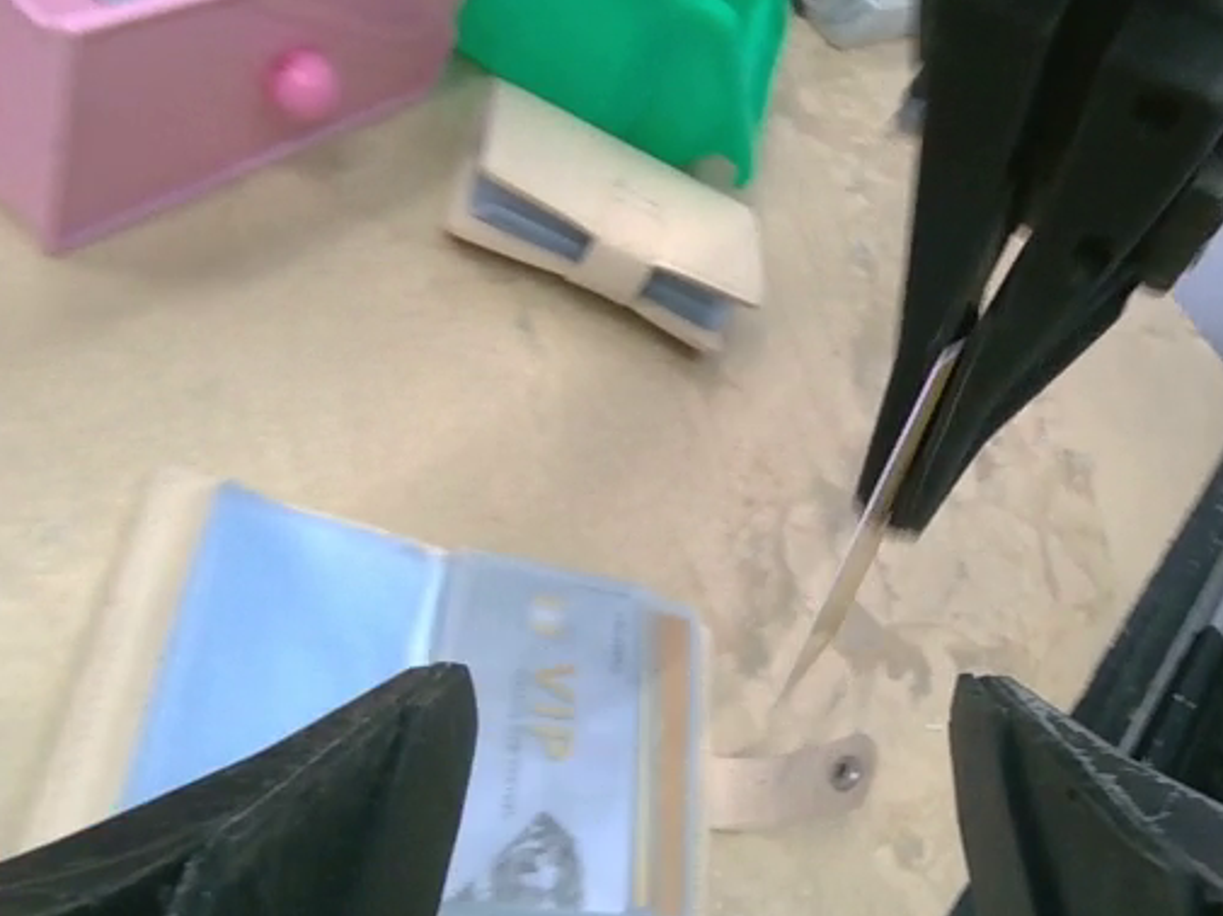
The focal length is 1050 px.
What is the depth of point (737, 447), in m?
0.38
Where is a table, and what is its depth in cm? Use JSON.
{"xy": [13, 420], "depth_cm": 24.5}
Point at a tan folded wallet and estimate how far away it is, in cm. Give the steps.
Location: (609, 224)
Edges: (477, 158), (764, 293)
Span in the image = √((764 - 477)² + (293 - 158)²) = 317 px
Actual span ≈ 10.5 cm
Distance = focal length × actual span / span in the image = 1050 × 10.5 / 317 = 34.8 cm
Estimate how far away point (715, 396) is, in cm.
38.3
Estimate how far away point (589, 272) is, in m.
0.35
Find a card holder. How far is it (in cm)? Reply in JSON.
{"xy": [328, 660], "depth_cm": 25.0}
